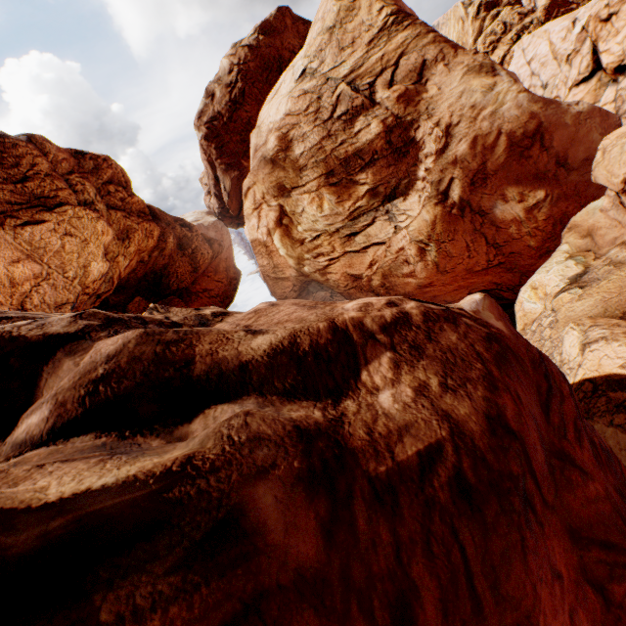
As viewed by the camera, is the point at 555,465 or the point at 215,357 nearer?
the point at 215,357

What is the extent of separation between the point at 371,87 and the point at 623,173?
17.7 metres

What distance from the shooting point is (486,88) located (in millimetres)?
20219

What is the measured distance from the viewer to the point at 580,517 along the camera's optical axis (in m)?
5.43

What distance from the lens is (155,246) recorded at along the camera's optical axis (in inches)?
1300

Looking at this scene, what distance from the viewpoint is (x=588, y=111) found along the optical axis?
1919cm

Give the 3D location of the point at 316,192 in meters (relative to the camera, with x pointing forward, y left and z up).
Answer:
(24.58, -0.27, 9.49)

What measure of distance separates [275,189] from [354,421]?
24.5 meters

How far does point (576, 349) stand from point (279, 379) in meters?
12.3

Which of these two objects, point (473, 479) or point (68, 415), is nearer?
point (473, 479)

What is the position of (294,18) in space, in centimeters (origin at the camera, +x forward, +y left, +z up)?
(4416, 255, 4160)

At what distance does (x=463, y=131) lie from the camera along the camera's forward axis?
66.9ft

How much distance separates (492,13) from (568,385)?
266ft

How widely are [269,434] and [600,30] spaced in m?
51.3

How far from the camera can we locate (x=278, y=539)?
3205mm

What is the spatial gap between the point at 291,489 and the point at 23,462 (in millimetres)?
3579

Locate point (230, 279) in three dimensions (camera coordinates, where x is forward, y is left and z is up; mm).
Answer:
(47125, 12444, 5081)

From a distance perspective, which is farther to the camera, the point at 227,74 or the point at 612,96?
the point at 227,74

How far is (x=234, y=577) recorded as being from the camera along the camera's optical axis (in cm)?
282

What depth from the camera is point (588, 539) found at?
5.33 metres

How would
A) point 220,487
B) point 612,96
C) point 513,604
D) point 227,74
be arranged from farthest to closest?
point 227,74 → point 612,96 → point 513,604 → point 220,487

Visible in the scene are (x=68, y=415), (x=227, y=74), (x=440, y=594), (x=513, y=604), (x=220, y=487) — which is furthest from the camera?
(x=227, y=74)

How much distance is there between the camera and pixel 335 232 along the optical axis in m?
24.5
